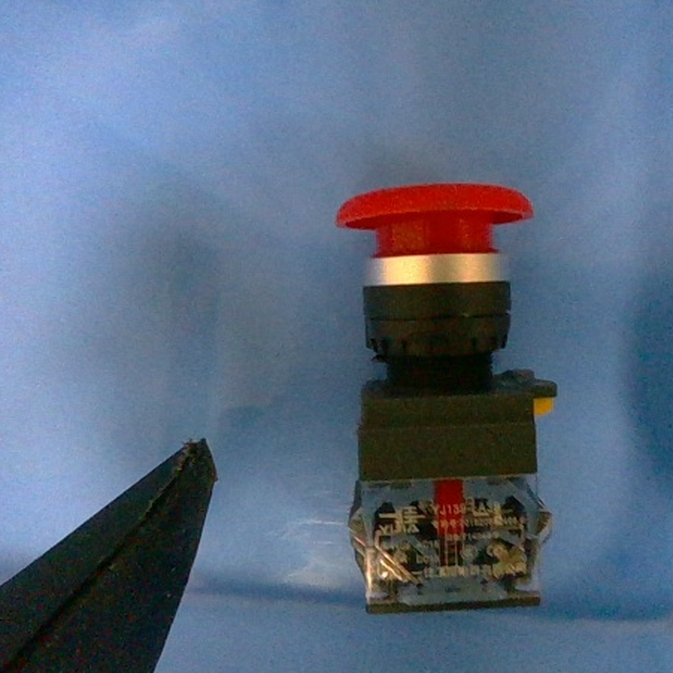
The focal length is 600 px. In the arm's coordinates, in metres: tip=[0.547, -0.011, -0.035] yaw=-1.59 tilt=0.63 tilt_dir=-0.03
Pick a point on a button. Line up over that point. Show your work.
Button: at (440, 406)
Spot straight below the gripper: (440, 446)
Error right in the image: about 0.000 m
Error up in the image: about 0.007 m
Image right, in the arm's axes = (cos(yaw), sin(yaw)) = (cos(-1.59), sin(-1.59)) = (-0.019, -1.000)
Image up, in the arm's axes = (-sin(yaw), cos(yaw)) = (1.000, -0.019)
Move = error right * image right + error up * image up = 0.000 * (-0.019, -1.000) + 0.007 * (1.000, -0.019) = (0.007, 0.000) m
Target = tip + move = (0.547, -0.011) + (0.007, 0.000) = (0.554, -0.011) m
Length of the move = sqrt(0.007^2 + 0.000^2) = 0.007 m
Lined up before the move (within 0.02 m)? 0.007 < 0.02, so yes
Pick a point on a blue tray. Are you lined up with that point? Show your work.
Blue tray: at (136, 181)
Spot straight below the gripper: (440, 446)
Error right in the image: about -0.070 m
Error up in the image: about 0.058 m
Image right, in the arm's axes = (cos(yaw), sin(yaw)) = (cos(-1.59), sin(-1.59)) = (-0.019, -1.000)
Image up, in the arm's axes = (-sin(yaw), cos(yaw)) = (1.000, -0.019)
Move = error right * image right + error up * image up = -0.070 * (-0.019, -1.000) + 0.058 * (1.000, -0.019) = (0.059, 0.069) m
Target = tip + move = (0.547, -0.011) + (0.059, 0.069) = (0.606, 0.058) m
Length of the move = sqrt(0.059^2 + 0.069^2) = 0.091 m
Lined up (within 0.02 m)? 0.091 >= 0.02, so no
